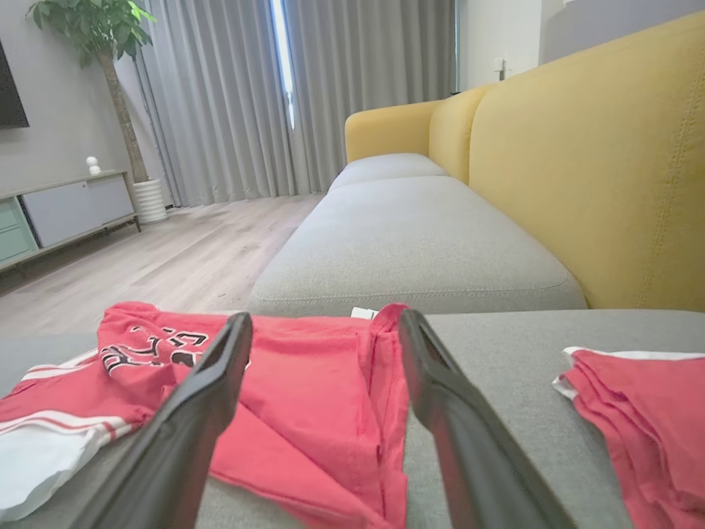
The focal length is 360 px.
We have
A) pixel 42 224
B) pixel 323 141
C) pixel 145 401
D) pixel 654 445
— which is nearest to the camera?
pixel 654 445

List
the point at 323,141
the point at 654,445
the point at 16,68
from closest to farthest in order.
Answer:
the point at 654,445 < the point at 16,68 < the point at 323,141

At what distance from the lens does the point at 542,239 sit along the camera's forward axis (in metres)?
0.781

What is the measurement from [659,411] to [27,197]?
2.609 m

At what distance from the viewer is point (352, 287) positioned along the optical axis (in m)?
0.593

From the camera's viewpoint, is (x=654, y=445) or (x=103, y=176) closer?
(x=654, y=445)

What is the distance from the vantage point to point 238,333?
0.093 m

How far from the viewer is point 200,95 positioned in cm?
344.0

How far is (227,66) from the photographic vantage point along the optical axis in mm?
3352

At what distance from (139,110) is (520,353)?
411.3cm

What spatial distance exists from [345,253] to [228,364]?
1.973 ft

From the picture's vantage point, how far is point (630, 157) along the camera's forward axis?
20.28 inches

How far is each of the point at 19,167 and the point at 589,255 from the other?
3.031 metres

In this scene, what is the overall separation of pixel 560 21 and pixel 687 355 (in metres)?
1.566

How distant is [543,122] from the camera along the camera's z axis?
0.802 m

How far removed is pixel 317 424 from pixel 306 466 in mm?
42

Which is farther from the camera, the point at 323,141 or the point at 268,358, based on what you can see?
the point at 323,141

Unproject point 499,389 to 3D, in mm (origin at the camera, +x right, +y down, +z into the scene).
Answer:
(114, 98, 285)

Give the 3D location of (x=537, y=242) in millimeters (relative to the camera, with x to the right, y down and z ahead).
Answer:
(349, -40, 721)

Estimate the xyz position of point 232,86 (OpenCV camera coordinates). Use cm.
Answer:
(-111.9, -165.4, 340.1)

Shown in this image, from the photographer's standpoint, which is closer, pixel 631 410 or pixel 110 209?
pixel 631 410

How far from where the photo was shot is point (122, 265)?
200.0 cm

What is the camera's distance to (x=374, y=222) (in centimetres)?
84.5
